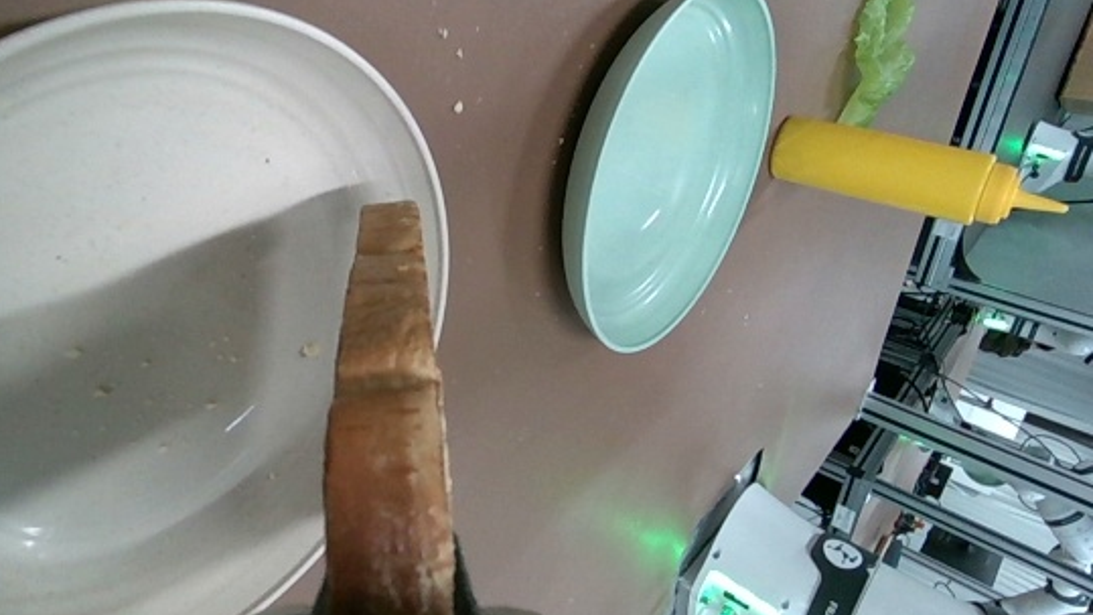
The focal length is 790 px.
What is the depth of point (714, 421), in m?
0.713
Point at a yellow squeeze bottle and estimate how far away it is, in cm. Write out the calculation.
Pixel: (883, 165)
Endpoints: (912, 211), (926, 142)
Span in the image = sqrt((926 - 912)^2 + (211 - 142)^2) = 70 px
Physical span ≈ 4.9 cm
Distance = focal length * physical span / span in the image = 790 * 4.9 / 70 = 55.3 cm
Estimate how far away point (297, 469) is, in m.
0.280
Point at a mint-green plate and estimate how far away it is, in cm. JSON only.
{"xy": [670, 165], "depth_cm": 44.7}
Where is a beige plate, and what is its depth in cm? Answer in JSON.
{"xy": [39, 289], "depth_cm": 19.9}
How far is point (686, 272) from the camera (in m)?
0.491
